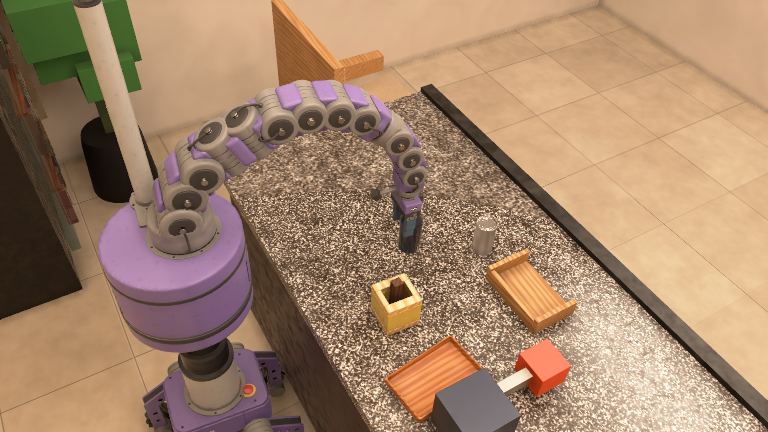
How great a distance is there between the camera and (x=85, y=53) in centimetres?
260.1

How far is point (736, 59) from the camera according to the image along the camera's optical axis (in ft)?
13.162

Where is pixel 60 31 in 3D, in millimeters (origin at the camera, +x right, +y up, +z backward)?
(-1210, 690, -2437)

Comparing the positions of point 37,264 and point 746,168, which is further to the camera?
point 746,168

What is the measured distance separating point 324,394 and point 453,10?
112.10 inches

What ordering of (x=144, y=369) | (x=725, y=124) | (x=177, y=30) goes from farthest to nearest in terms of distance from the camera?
(x=725, y=124) > (x=177, y=30) > (x=144, y=369)

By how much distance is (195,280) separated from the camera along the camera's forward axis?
58.63 inches

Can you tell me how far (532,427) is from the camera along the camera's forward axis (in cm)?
157.4

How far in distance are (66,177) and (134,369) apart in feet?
4.172

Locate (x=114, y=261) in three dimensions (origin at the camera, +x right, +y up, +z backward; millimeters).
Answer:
(-628, -106, -1518)

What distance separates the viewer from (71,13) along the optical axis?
2416 millimetres

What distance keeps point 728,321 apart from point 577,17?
2.629 metres

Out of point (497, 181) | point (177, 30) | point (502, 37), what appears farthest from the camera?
point (502, 37)

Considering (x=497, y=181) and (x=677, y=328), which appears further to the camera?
(x=497, y=181)

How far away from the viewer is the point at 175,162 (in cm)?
144.1

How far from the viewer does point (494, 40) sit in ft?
14.517

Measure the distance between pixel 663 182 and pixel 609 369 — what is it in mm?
2088

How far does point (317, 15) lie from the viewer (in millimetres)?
3632

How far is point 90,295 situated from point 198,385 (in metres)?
1.157

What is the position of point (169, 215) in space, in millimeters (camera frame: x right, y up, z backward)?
(-478, 1, -1452)

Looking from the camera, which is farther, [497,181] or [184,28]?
[184,28]

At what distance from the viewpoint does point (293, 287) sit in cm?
184.2

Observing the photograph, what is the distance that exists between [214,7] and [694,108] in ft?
9.360
